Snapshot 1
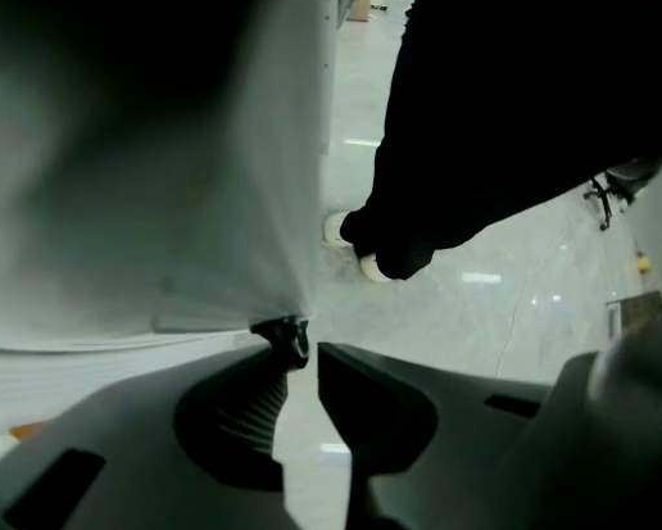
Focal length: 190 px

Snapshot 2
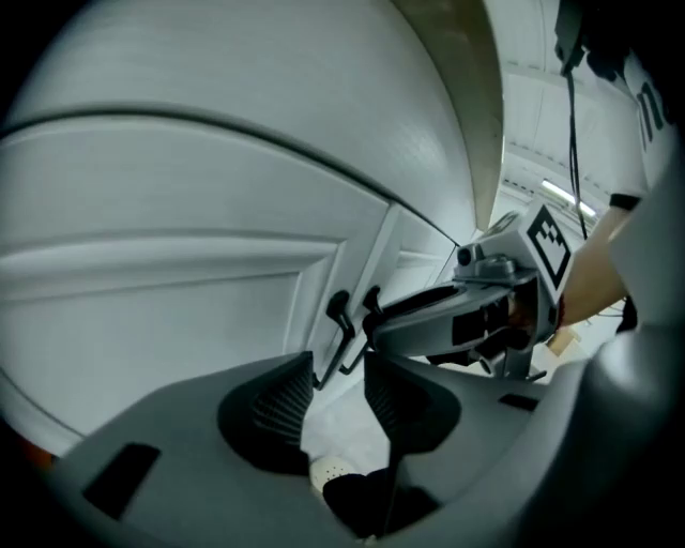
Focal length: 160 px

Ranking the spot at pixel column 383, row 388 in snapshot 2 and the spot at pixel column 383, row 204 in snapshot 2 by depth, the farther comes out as the spot at pixel column 383, row 204 in snapshot 2.
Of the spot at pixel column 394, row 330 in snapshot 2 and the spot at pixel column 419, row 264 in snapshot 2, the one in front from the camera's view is the spot at pixel column 394, row 330 in snapshot 2.
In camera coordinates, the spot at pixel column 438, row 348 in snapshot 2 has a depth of 3 inches.
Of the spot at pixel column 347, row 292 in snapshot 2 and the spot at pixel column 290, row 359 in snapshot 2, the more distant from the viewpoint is the spot at pixel column 347, row 292 in snapshot 2.
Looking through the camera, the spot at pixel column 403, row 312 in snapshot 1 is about 27 inches away.
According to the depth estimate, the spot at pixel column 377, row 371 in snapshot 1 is 3 inches from the camera.
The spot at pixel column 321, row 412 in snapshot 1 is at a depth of 23 inches.
